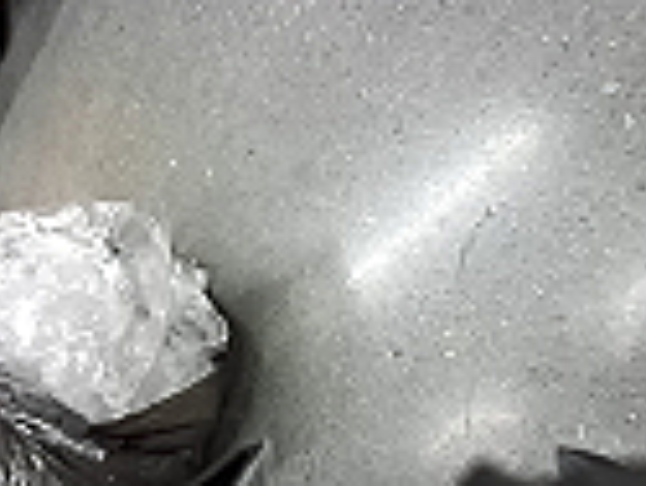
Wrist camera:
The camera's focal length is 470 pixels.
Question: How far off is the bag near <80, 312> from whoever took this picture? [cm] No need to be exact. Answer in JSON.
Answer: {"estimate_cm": 37}

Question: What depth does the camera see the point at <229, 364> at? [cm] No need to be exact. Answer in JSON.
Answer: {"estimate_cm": 44}

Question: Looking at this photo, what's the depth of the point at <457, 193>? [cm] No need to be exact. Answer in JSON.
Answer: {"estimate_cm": 31}

